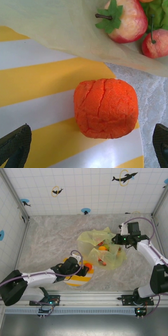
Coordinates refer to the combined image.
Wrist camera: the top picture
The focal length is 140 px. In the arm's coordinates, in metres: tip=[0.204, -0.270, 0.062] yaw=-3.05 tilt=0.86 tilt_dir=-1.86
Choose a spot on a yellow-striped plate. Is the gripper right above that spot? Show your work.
Yellow-striped plate: at (20, 84)
Going straight down, the gripper lands at: (82, 131)
Error right in the image: about -0.054 m
Error up in the image: about 0.044 m
Image right, in the arm's axes = (cos(yaw), sin(yaw)) = (cos(-3.05), sin(-3.05)) = (-0.996, -0.091)
Image up, in the arm's axes = (-sin(yaw), cos(yaw)) = (0.091, -0.996)
Move = error right * image right + error up * image up = -0.054 * (-0.996, -0.091) + 0.044 * (0.091, -0.996) = (0.058, -0.039) m
New position = tip + move = (0.204, -0.270) + (0.058, -0.039) = (0.262, -0.309) m
Length of the move = sqrt(0.058^2 + (-0.039)^2) = 0.070 m
Lined up (within 0.02 m)? 0.070 >= 0.02, so no
